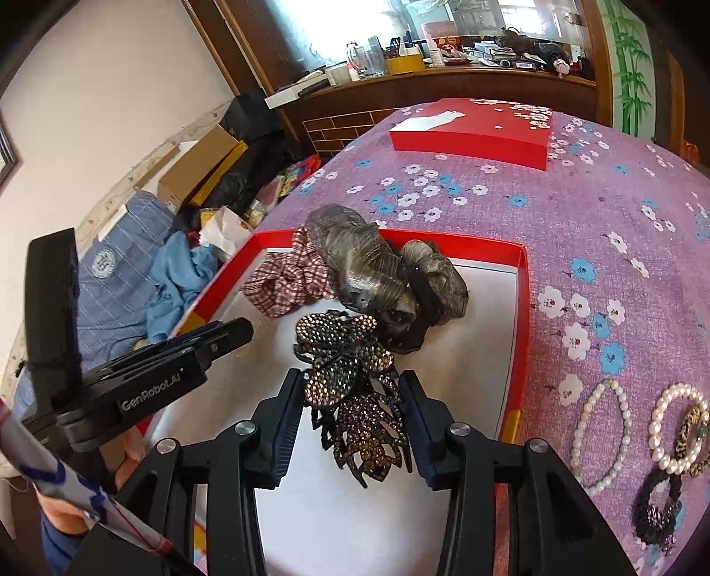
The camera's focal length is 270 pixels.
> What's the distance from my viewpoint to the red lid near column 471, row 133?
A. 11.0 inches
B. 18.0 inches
A.
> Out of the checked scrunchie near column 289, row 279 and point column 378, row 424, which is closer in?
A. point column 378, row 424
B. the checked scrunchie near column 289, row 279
A.
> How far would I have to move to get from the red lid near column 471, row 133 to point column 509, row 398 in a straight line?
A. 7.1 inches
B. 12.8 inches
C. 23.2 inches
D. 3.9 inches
B.
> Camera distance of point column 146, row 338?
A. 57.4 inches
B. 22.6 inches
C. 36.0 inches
C.
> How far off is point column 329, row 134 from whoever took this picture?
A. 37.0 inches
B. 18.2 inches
A.
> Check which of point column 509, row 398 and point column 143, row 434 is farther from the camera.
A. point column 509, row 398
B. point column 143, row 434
B.
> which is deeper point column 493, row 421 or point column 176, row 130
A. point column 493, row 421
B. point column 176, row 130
B.
